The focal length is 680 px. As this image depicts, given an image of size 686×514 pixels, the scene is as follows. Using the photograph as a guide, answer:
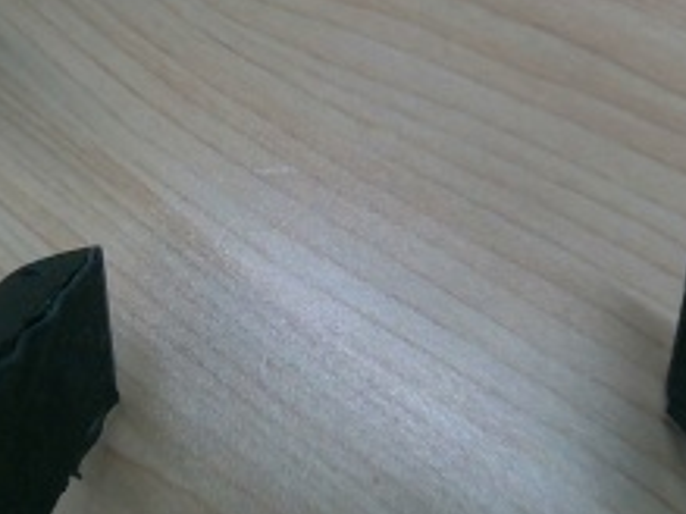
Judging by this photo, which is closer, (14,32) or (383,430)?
(383,430)

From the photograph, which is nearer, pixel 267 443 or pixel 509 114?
pixel 267 443

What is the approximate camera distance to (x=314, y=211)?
0.116 meters

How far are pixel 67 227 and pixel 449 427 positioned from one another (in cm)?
7.1

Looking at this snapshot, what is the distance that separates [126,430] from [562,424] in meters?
0.065

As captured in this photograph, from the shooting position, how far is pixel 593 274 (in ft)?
0.365

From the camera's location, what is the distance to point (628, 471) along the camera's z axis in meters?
0.100

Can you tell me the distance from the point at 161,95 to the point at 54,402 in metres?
0.069

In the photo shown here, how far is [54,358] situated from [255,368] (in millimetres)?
37

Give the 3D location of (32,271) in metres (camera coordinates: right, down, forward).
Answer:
(-0.038, 0.002, 0.082)

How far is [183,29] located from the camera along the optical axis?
0.432ft

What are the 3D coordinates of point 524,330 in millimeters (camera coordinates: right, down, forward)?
(28, 11, 108)

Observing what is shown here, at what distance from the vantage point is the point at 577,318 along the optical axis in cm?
10.8

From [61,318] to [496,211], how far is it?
0.071 metres

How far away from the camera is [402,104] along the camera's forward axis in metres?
0.124

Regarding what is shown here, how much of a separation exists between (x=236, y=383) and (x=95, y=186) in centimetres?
4.4

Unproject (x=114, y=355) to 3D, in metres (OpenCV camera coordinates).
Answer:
(-0.037, 0.016, 0.109)

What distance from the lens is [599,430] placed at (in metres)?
0.102

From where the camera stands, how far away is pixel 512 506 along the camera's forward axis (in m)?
0.098

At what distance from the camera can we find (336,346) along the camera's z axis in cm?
10.7

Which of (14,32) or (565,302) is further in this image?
(14,32)
